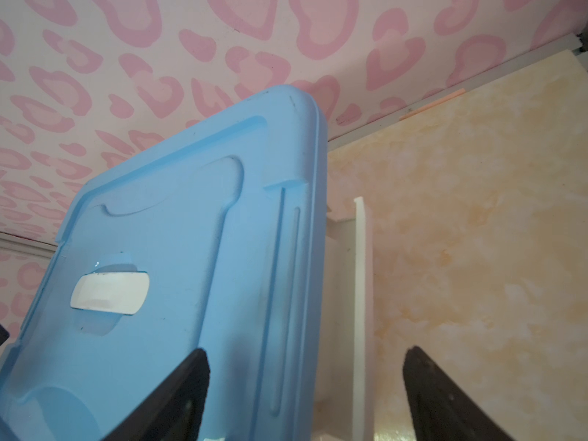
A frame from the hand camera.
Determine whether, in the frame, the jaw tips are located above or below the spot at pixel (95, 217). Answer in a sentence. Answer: In the frame, the jaw tips are below the spot at pixel (95, 217).
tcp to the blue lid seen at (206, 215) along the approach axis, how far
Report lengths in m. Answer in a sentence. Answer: The gripper's remaining advance to be level with the blue lid seen at (206, 215) is 0.07 m.
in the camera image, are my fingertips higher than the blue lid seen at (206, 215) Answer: No.
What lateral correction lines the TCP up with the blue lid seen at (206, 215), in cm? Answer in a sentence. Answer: For the fingers to line up with the blue lid seen at (206, 215), the hand should shift 6 cm left.
